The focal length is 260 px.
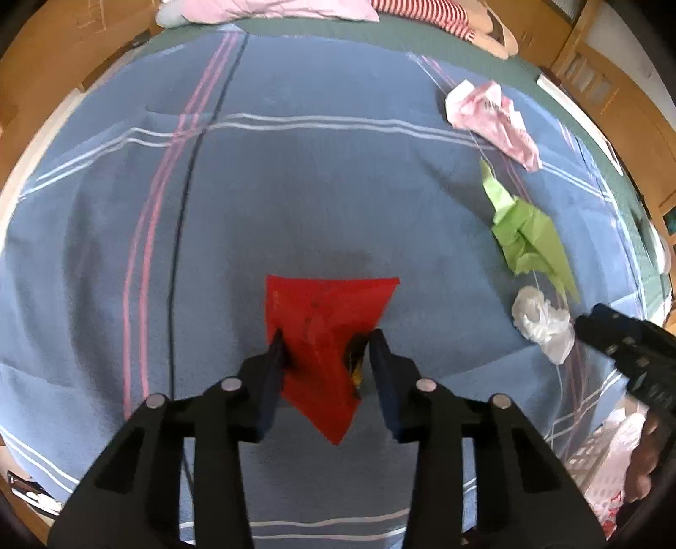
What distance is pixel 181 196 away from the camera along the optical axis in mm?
163

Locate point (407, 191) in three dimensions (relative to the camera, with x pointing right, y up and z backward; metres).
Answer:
(0.061, 0.062, -0.187)

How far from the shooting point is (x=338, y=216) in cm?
17.0

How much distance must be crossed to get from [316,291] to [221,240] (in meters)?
0.083

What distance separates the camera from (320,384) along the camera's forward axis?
101 mm

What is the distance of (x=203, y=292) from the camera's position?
14.1 centimetres

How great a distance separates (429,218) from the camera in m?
0.180

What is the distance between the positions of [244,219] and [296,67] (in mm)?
241

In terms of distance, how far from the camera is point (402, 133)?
0.216m

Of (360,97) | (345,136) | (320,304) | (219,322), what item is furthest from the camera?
(360,97)

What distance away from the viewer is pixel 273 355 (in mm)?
95

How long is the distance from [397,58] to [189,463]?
53.8cm

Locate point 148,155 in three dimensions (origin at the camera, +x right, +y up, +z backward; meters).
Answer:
(-0.158, 0.103, -0.172)

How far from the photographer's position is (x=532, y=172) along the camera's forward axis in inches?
9.27

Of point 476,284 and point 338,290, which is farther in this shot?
point 476,284

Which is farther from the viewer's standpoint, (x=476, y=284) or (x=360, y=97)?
(x=360, y=97)

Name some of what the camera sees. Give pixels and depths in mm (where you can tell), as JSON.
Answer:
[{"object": "red wrapper", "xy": [325, 325], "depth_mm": 102}, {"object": "white plastic bag", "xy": [604, 464]}, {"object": "striped stuffed toy", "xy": [444, 16]}, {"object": "blue blanket", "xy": [295, 190], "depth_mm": 175}]

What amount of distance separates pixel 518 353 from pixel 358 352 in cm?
13.4
